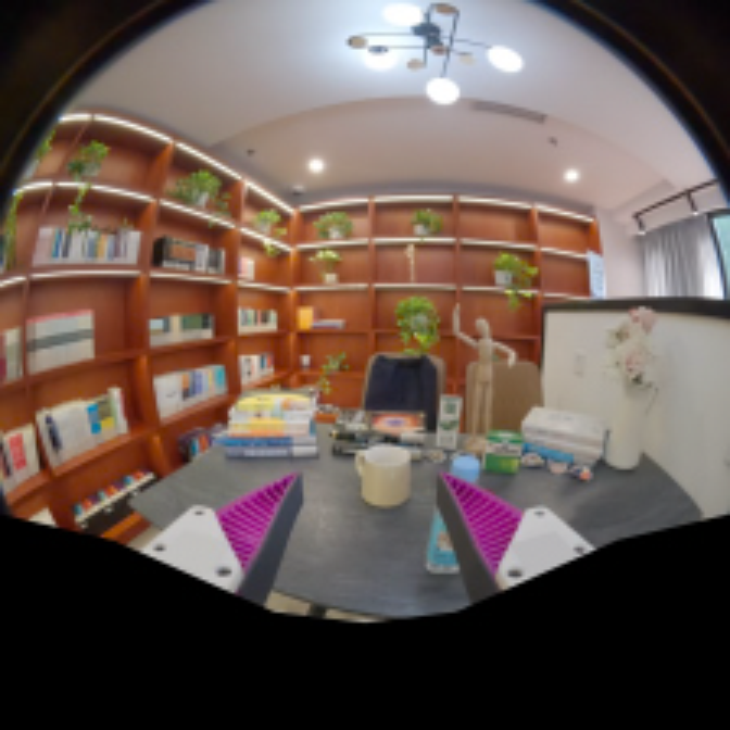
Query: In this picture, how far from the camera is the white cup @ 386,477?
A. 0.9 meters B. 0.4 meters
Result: B.
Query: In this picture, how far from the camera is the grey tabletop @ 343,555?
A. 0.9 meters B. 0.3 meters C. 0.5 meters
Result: B.
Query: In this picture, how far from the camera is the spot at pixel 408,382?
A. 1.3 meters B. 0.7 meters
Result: A.
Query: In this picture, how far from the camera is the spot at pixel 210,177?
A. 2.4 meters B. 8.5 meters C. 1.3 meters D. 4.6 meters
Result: C.
